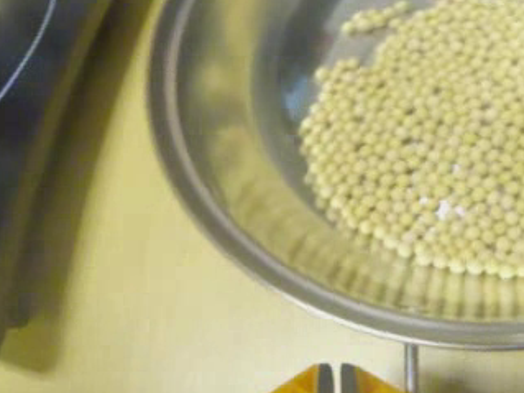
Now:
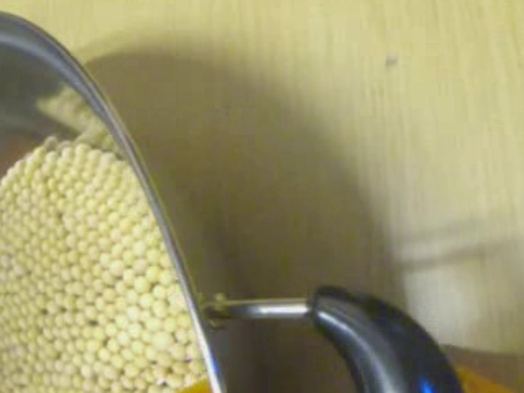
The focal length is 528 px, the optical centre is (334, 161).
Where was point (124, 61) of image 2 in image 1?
out of view
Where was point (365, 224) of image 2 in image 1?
out of view
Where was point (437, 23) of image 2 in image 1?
out of view
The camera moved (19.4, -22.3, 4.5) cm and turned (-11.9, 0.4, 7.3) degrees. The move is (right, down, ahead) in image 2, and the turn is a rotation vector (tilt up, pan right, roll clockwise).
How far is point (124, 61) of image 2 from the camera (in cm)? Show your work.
Same point in image 1: out of view, so can't triangulate
Depth ≈ 21.8 cm
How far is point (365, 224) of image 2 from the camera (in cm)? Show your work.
Same point in image 1: out of view, so can't triangulate
Depth ≈ 16.7 cm
